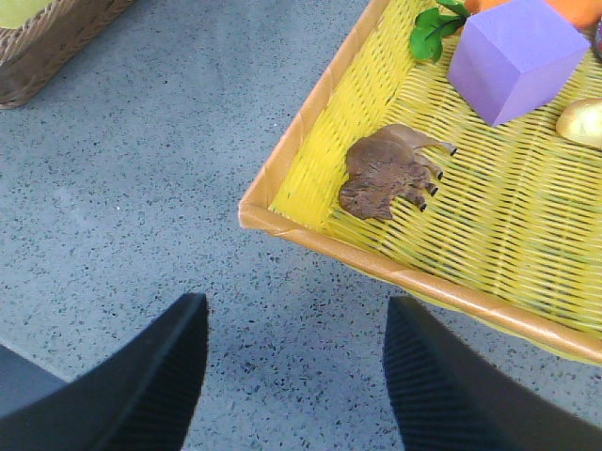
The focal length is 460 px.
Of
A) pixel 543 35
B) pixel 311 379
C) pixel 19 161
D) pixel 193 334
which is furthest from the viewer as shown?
pixel 19 161

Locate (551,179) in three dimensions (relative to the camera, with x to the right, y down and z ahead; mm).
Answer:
(173, -24, 319)

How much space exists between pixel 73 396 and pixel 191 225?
0.248 metres

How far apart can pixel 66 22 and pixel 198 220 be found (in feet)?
0.691

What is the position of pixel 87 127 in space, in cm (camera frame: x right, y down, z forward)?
(-16.2, -6.7, 35.8)

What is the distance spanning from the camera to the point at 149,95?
0.374 m

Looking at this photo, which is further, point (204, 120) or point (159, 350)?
point (204, 120)

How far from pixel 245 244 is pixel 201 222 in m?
0.035

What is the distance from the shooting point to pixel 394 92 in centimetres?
35.9

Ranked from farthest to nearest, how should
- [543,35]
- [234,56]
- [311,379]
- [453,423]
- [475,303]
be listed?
[234,56] → [543,35] → [311,379] → [475,303] → [453,423]

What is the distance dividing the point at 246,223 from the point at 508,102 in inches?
8.45

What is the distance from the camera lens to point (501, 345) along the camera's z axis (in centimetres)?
26.7

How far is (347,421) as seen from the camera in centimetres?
24.5

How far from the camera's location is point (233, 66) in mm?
392

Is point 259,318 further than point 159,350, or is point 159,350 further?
point 259,318

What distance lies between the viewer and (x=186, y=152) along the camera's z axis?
345mm

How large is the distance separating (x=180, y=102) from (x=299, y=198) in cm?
16.3

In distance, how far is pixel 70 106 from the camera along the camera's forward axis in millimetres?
367

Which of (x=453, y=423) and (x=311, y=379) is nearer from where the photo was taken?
(x=453, y=423)

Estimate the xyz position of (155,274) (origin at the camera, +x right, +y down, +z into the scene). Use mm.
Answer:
(-90, 38, 294)

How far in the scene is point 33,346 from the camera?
271 millimetres

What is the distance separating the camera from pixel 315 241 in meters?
0.216

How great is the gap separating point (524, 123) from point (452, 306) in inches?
7.77
